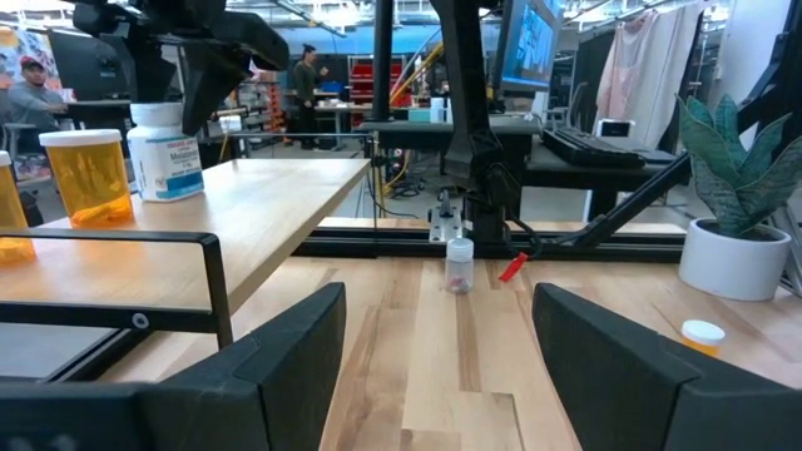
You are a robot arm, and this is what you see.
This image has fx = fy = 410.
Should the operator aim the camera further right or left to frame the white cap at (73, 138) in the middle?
left

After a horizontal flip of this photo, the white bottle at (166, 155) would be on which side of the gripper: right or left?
right

